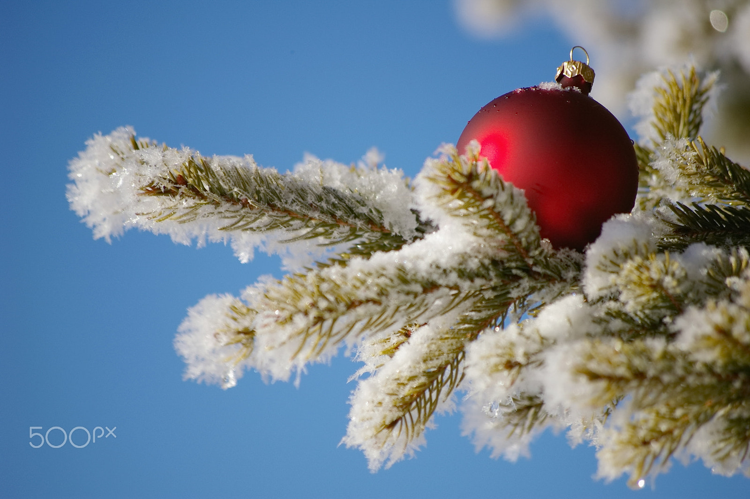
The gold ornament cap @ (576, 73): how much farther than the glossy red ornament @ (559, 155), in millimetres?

Approximately 43 millimetres.

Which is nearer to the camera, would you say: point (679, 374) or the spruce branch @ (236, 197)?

Going with point (679, 374).

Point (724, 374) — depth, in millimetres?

Maybe 152 millimetres.

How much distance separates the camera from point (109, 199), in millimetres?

It's about 227 millimetres away.

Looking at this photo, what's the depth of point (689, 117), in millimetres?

Somewhere near 280 millimetres.

